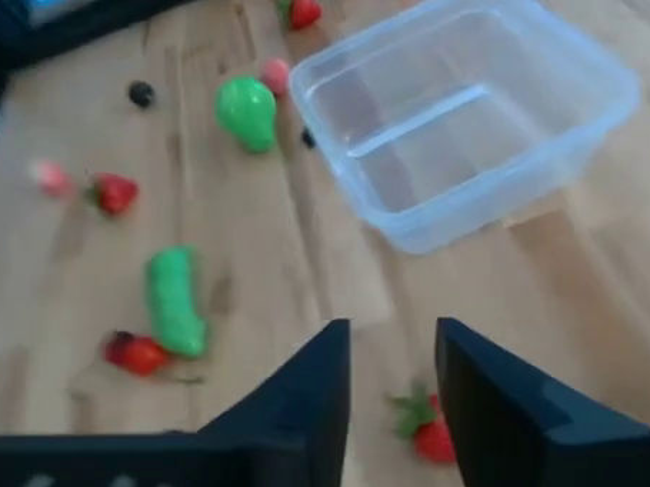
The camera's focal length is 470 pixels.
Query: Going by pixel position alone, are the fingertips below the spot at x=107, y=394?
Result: no
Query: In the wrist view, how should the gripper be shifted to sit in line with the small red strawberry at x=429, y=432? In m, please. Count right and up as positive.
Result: (0.027, -0.111)
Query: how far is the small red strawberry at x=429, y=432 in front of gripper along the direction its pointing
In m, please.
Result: 0.096
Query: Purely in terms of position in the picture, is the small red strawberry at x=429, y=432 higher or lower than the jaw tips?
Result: lower
